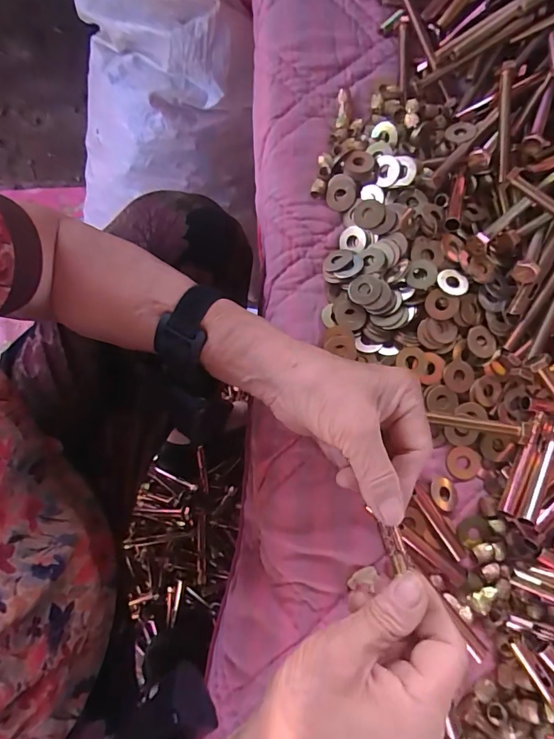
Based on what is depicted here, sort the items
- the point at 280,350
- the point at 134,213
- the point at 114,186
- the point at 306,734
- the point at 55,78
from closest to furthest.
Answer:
the point at 306,734 < the point at 280,350 < the point at 134,213 < the point at 114,186 < the point at 55,78

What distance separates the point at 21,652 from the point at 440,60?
55.0 centimetres

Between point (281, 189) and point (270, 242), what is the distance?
0.047 meters

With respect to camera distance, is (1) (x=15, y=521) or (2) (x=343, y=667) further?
(1) (x=15, y=521)

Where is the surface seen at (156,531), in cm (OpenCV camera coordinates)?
(-18.9, 25.5, 66.7)

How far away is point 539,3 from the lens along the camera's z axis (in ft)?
1.153

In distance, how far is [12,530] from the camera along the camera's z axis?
0.300 meters

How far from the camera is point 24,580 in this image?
0.925 ft

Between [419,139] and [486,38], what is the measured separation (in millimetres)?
94

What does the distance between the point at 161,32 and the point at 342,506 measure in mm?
581

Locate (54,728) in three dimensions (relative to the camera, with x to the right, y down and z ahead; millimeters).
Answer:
(-166, 267, 317)

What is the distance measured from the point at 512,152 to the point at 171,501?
609 mm

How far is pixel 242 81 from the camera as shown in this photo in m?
0.568

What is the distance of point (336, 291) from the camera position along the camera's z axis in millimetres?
345

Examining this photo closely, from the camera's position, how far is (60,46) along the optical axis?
1.221m

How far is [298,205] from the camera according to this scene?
1.178ft

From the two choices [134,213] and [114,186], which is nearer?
[134,213]

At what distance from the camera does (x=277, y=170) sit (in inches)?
14.55

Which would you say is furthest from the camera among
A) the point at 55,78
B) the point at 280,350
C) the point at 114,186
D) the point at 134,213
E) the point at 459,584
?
the point at 55,78

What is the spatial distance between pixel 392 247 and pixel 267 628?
0.300 meters

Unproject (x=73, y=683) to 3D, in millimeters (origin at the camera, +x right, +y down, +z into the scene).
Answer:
(-163, 251, 341)

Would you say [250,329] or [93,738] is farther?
[93,738]

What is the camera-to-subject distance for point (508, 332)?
1.084ft
